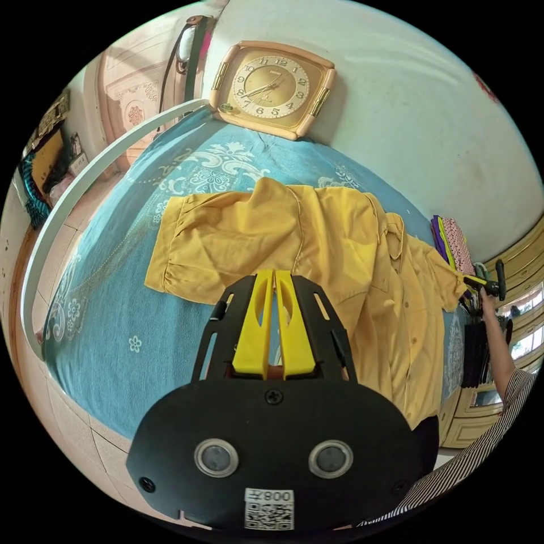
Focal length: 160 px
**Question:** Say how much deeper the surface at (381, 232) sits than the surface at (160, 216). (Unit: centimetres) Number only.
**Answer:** 9.7

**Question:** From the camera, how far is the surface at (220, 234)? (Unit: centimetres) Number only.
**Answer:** 23.1

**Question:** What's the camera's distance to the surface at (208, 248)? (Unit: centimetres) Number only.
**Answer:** 21.1

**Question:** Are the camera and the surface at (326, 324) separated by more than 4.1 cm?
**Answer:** yes

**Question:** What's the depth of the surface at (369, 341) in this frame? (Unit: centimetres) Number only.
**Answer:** 24.3

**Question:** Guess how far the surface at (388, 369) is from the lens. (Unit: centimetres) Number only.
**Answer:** 24.5

